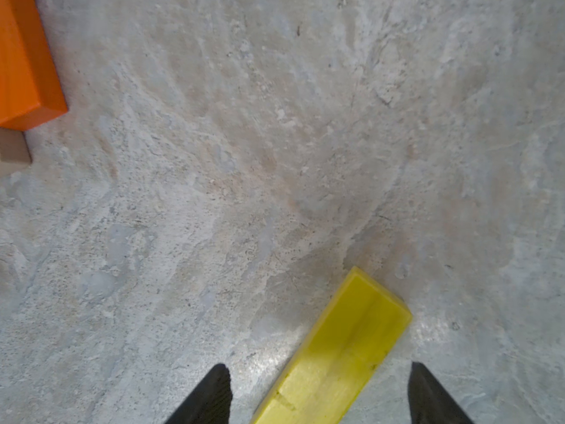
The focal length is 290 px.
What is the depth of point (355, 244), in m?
0.14
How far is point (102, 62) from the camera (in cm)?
14.9
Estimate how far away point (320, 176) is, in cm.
13.8
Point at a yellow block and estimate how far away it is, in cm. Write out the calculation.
Pixel: (366, 318)
Opposite edges: (295, 353), (357, 395)
Size in the image = sqrt((357 - 295)**2 + (395 - 353)**2) = 75 px
True size ~ 3.1 cm
Depth = focal length * true size / size in the image = 290 * 3.1 / 75 = 12.0 cm
